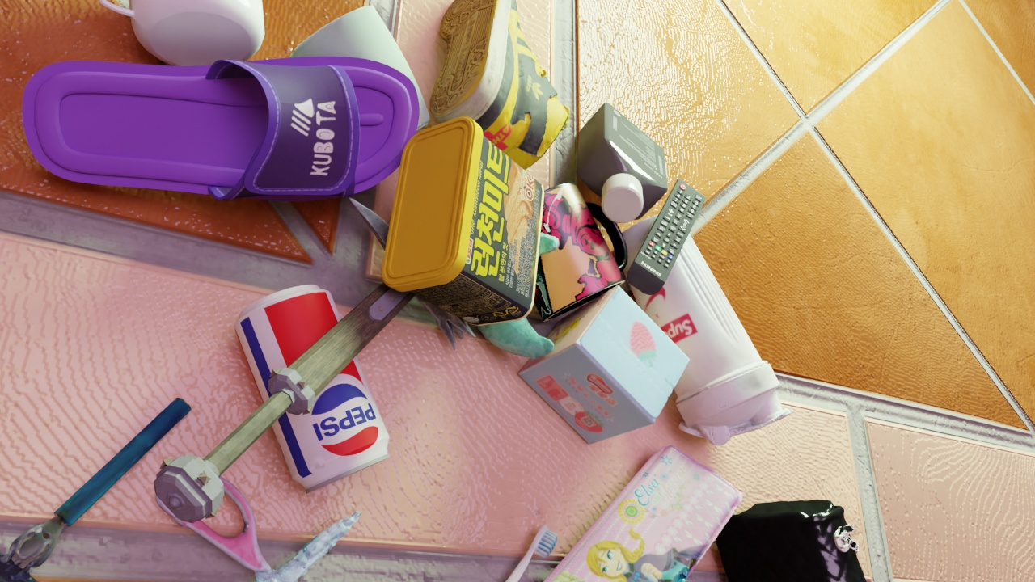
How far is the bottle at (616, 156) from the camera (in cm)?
71.5
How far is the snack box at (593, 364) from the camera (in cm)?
63.8
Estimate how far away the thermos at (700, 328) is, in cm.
71.6
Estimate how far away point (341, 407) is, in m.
0.486
